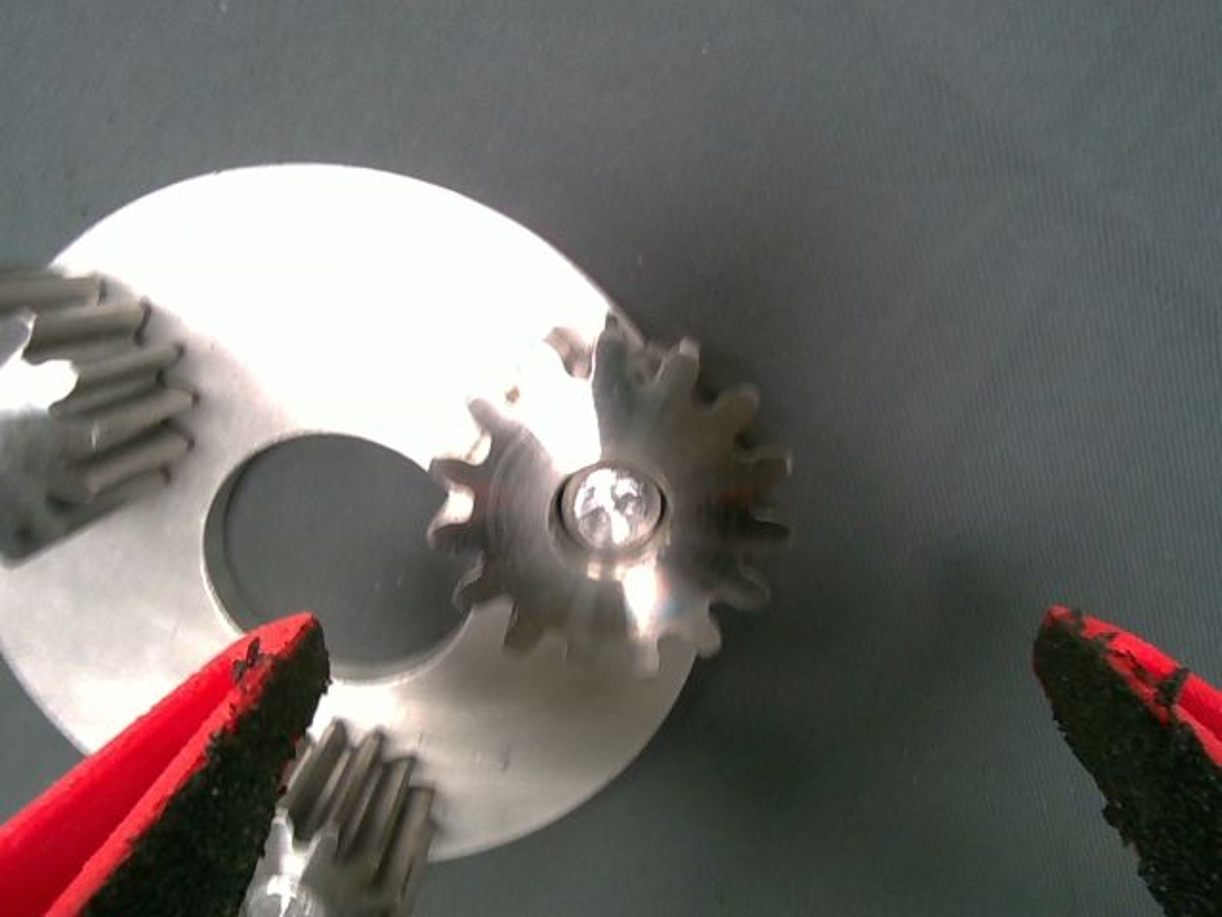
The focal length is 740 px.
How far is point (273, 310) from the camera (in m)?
0.122
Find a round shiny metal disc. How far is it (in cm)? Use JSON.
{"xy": [337, 300], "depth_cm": 12.2}
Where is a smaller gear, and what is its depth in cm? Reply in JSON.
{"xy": [346, 854], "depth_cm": 12.7}
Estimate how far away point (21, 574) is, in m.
0.133
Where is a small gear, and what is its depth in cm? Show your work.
Position in the image: (613, 511)
Edge pixels: (433, 466), (773, 517)
Size in the image = √((773 − 433)² + (517 − 466)²) = 344 px
True size ≈ 4.7 cm
Distance from the camera = focal length × true size / size in the image = 740 × 4.7 / 344 = 10.1 cm
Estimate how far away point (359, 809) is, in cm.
13.5
